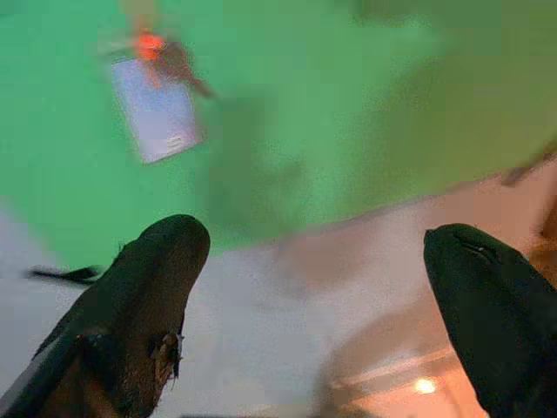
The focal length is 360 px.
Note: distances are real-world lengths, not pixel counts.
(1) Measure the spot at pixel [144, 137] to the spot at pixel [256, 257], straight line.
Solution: approx 20.9 centimeters
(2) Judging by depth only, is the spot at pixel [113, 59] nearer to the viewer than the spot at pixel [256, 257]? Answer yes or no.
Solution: Yes.
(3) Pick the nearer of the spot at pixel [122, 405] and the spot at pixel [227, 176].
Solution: The spot at pixel [122, 405] is the nearer one.
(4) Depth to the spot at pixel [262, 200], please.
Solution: I'd say 36.9 centimeters.
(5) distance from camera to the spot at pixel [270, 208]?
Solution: Roughly 38.0 centimeters from the viewpoint.
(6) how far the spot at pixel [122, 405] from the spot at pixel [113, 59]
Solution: Somewhere around 24.6 centimeters.
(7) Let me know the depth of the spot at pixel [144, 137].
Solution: It's about 26.6 centimeters away.
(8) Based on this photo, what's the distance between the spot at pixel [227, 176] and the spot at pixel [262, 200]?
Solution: About 5.0 centimeters apart.
